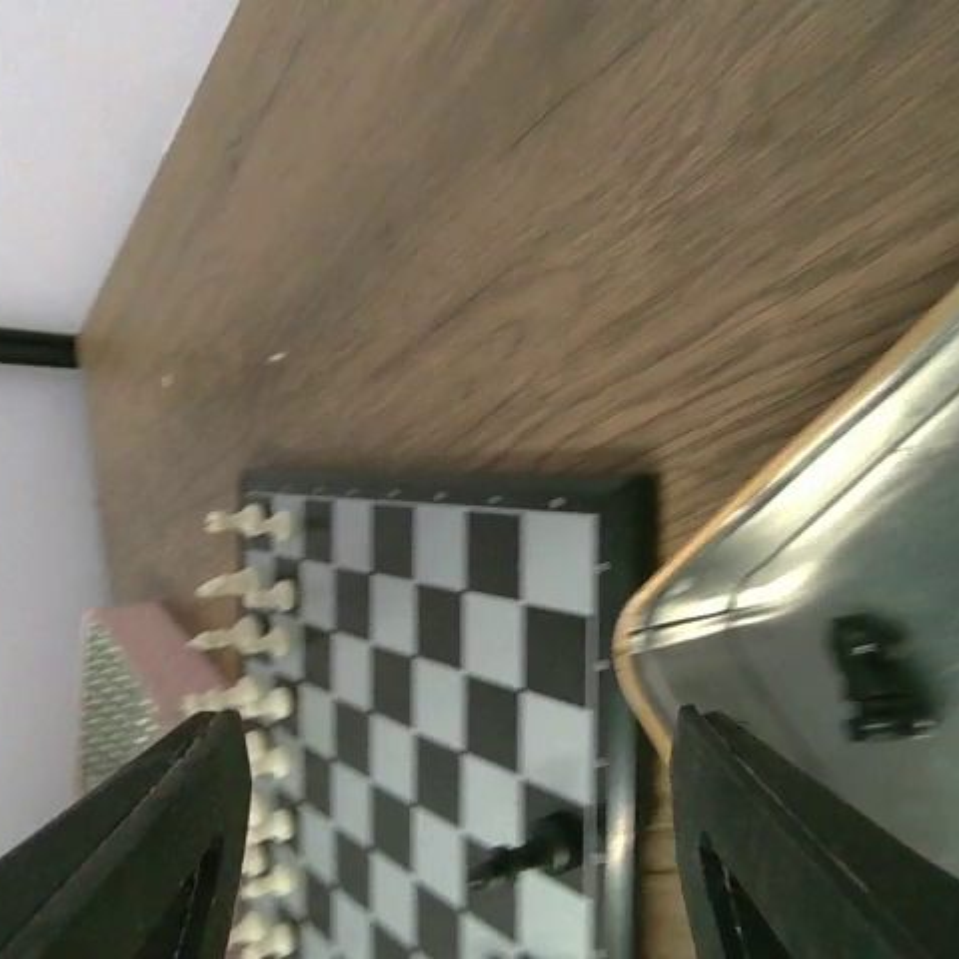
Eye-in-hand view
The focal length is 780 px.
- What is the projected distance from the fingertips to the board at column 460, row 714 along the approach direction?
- 165mm
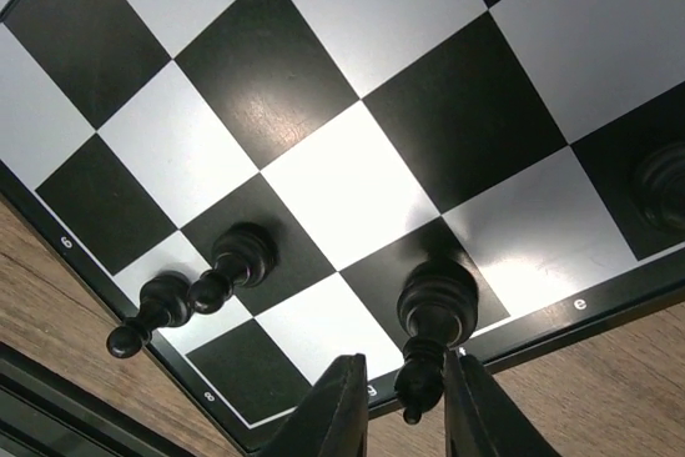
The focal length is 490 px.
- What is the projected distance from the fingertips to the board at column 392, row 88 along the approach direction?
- 32mm
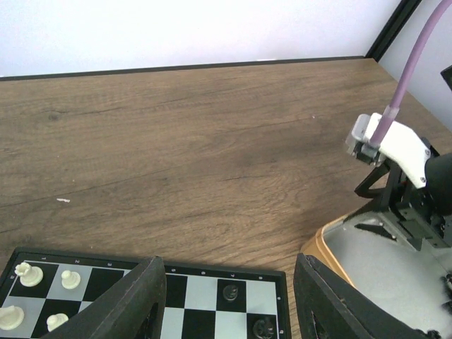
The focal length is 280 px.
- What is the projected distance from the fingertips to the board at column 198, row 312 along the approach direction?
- 116mm
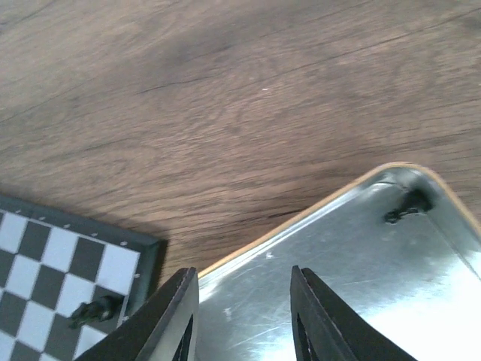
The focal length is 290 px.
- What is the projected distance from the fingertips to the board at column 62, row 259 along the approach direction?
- 122mm
